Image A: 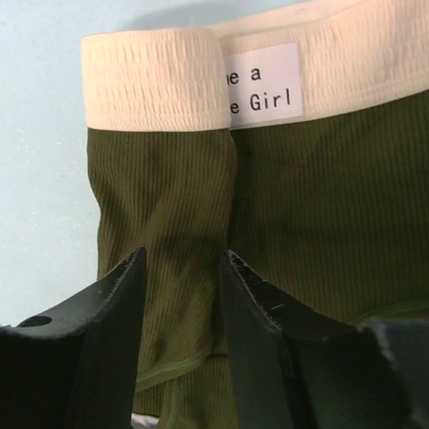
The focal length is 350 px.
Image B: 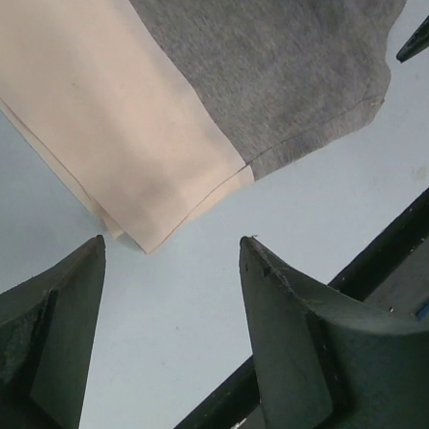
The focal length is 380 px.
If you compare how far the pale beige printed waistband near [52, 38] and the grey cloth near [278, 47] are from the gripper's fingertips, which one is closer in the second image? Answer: pale beige printed waistband
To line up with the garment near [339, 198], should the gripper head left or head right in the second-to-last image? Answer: right
